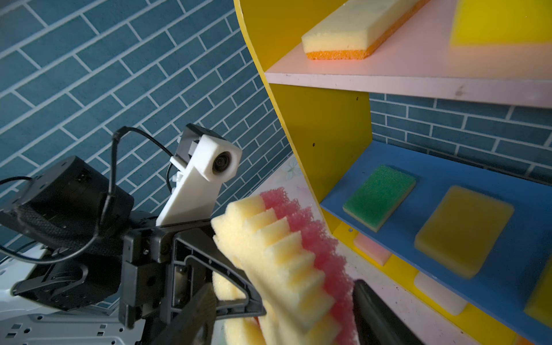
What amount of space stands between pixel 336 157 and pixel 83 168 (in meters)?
0.361

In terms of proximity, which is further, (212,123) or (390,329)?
(212,123)

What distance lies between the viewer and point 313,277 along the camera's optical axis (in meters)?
0.086

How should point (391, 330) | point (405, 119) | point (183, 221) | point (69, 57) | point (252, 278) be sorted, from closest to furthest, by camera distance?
1. point (391, 330)
2. point (252, 278)
3. point (183, 221)
4. point (69, 57)
5. point (405, 119)

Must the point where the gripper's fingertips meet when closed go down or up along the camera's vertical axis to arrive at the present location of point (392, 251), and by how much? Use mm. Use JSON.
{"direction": "down", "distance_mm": 55}

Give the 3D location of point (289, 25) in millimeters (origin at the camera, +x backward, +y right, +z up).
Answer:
(-234, 11, 176)

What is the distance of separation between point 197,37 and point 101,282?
21.89 inches

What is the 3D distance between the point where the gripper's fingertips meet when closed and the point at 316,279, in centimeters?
2.1

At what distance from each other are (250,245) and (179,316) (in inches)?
1.43

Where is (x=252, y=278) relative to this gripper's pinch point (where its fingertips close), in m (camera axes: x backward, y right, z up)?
(-0.002, -0.013, 0.005)

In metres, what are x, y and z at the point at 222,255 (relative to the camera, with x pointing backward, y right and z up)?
(-0.130, -0.039, -0.047)

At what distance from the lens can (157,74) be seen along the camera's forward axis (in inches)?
19.33

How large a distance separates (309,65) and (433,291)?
40.3 centimetres

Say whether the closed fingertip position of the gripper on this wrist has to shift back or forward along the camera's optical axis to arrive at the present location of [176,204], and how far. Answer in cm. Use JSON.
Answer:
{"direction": "forward", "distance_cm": 5.6}

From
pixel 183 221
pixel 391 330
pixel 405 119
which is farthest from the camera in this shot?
pixel 405 119

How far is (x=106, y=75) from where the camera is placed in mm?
440

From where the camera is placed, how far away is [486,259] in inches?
10.07

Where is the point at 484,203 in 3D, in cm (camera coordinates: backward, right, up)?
(-27.3, 28.7, -2.9)

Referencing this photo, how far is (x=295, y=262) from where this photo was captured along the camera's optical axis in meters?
0.085

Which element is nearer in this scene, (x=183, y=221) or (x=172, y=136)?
(x=183, y=221)

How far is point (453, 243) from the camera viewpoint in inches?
10.25

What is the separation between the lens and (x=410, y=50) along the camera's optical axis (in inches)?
5.52

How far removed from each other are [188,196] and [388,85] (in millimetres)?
167

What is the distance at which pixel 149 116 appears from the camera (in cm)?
51.5

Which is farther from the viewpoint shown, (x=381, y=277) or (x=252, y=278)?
(x=381, y=277)

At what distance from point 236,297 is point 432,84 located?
0.581 ft

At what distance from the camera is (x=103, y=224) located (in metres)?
0.151
